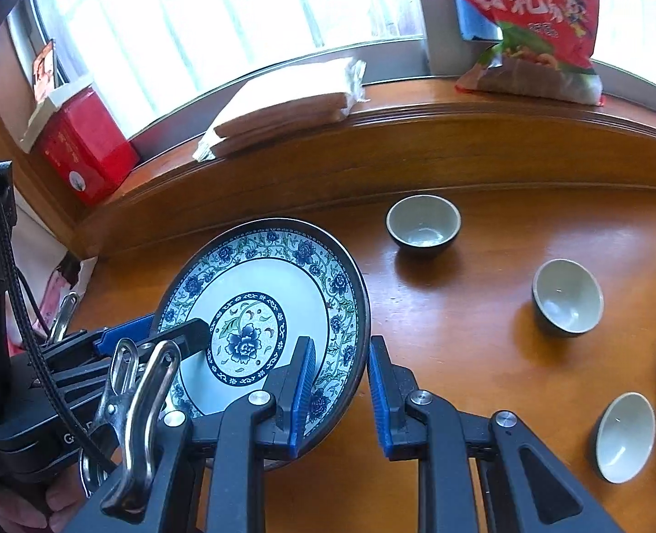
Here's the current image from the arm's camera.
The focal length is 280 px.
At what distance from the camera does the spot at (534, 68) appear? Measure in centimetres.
14.5 cm
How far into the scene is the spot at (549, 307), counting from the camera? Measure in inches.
5.8 in
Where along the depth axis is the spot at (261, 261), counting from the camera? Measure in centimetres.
16.2 cm
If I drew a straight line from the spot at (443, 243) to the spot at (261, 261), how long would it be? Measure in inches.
4.7 in
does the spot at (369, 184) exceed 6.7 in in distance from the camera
yes
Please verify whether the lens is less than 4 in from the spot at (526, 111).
no
